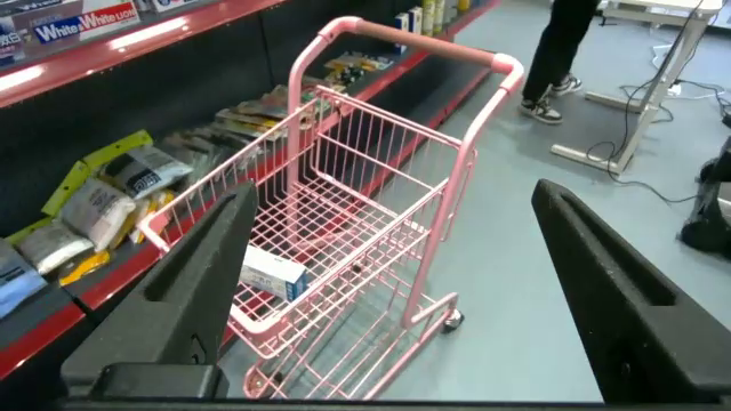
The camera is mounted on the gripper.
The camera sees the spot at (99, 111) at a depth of 0.93m.
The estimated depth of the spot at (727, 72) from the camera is 2.36m.
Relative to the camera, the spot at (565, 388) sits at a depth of 1.07m.
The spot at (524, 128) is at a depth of 1.96m.
